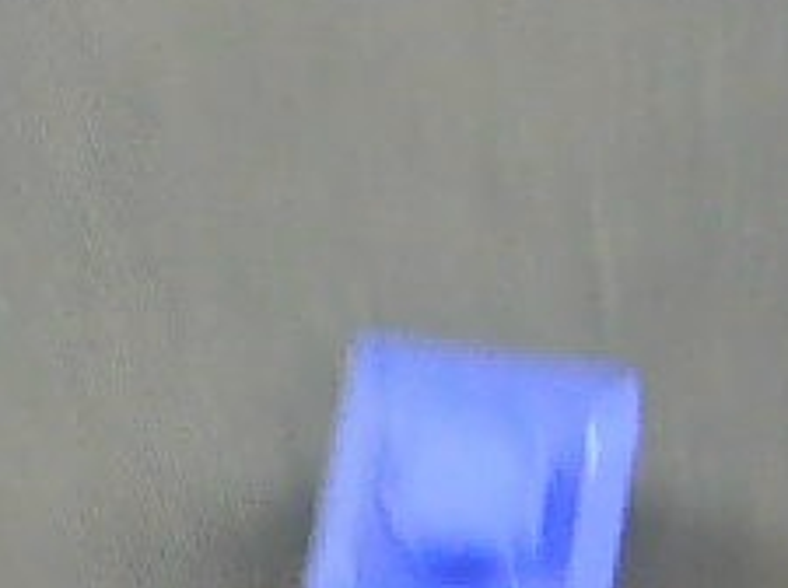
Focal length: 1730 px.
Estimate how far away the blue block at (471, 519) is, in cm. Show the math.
Actual size ~ 4.5 cm
Opposite edges: (321, 497), (619, 542)
Apparent size = sqrt((619 - 321)**2 + (542 - 497)**2) = 301 px
Depth = focal length * actual size / apparent size = 1730 * 4.5 / 301 = 25.9 cm
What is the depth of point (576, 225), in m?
0.34
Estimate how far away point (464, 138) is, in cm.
34.5
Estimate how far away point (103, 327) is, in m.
0.34
